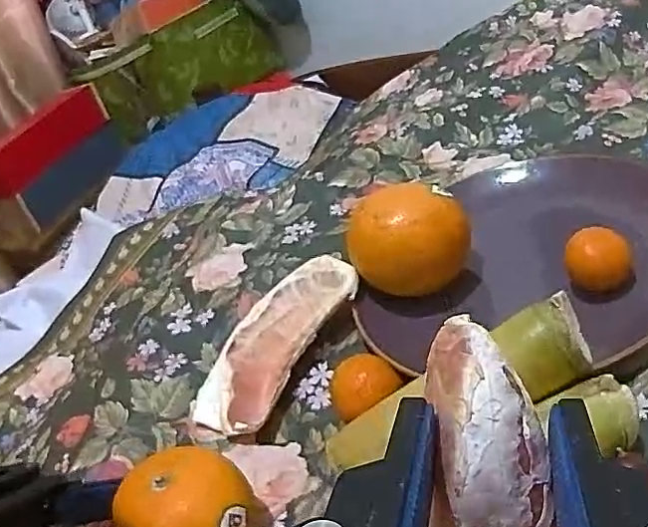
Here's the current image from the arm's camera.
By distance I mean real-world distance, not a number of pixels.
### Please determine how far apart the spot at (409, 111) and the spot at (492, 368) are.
55.4 cm

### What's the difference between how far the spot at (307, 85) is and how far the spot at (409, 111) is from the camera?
50.7 cm

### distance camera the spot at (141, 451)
30.5 cm

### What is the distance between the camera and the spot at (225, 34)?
169.3 cm

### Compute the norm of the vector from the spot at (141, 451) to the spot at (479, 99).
39.5 cm

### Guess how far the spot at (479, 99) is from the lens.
51.6 cm

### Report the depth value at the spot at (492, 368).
11.0 cm

